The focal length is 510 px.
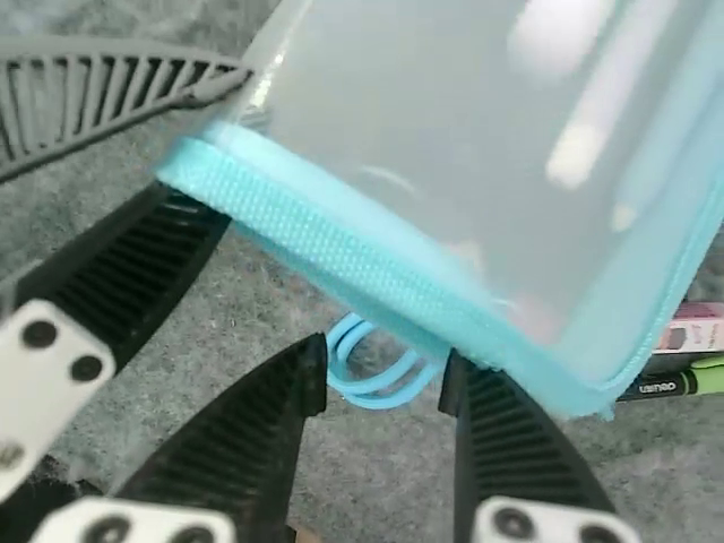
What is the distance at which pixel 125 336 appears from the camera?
104 millimetres

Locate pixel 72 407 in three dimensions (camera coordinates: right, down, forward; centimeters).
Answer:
(-5.6, 2.5, 9.6)

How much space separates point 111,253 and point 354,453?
176 mm

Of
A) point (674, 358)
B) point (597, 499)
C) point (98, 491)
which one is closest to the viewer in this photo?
point (597, 499)

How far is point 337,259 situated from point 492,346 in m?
0.043

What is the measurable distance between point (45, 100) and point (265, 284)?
0.423 ft

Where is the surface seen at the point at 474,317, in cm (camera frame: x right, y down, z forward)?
(2.4, 1.1, 11.9)

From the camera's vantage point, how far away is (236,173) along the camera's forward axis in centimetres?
10.7

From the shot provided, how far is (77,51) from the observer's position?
0.095 metres

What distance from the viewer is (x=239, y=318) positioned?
0.727 feet

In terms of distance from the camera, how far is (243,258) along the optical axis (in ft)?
0.694

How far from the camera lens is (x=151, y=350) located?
0.744 feet

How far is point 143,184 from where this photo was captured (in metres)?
0.201

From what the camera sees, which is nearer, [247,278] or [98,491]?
[247,278]

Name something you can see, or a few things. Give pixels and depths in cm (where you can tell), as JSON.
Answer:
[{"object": "marker", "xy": [678, 380], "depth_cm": 22.5}, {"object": "pouch", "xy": [476, 170]}]

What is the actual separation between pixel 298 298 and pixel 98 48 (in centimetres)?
13.4

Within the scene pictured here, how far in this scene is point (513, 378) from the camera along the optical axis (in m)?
0.122

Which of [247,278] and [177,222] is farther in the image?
[247,278]
